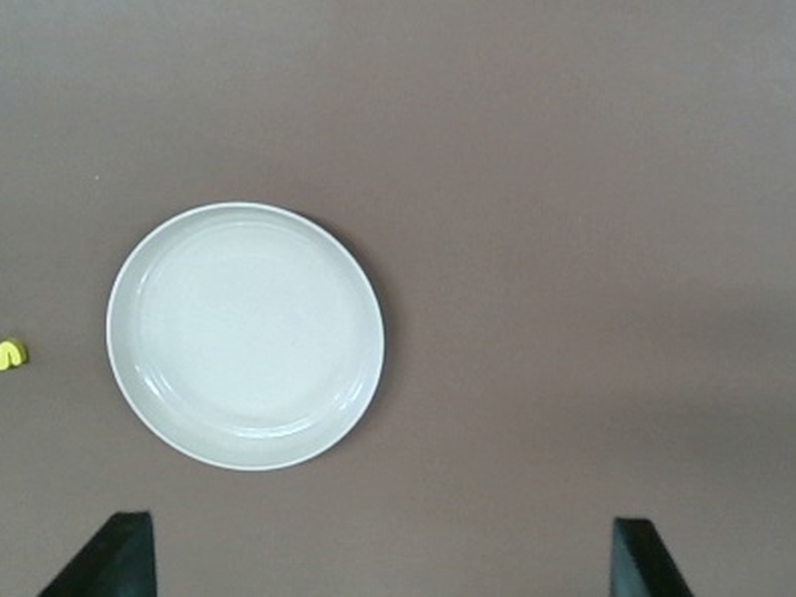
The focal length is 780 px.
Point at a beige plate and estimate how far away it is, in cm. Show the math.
Location: (246, 334)
Edge pixels: (107, 335), (384, 335)
Size in the image = 384 - 107 = 277 px
Real size ≈ 20.0 cm
Distance = focal length · real size / size in the image = 780 · 20.0 / 277 = 56.3 cm
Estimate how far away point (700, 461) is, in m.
0.592
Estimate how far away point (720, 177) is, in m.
0.551
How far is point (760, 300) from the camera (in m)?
0.567
